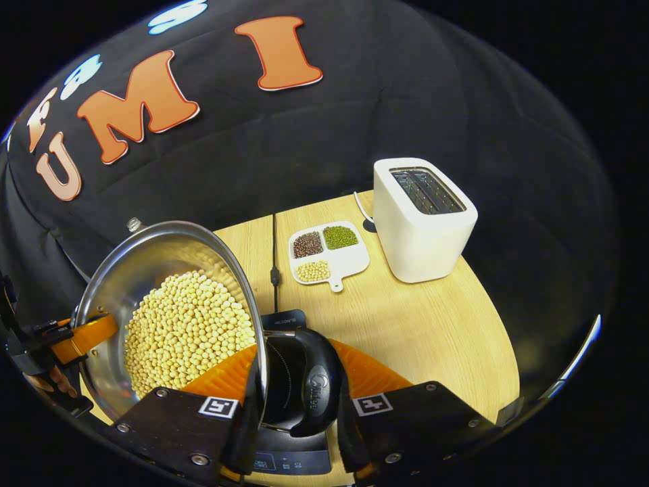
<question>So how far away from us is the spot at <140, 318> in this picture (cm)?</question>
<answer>16.0</answer>
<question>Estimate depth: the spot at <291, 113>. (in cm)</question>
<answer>43.2</answer>
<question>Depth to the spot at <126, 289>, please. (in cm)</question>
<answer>17.0</answer>
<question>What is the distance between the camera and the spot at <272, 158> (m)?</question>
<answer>0.531</answer>
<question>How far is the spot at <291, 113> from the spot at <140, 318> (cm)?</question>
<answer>54.7</answer>
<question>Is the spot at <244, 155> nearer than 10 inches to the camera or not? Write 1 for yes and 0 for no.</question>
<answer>0</answer>
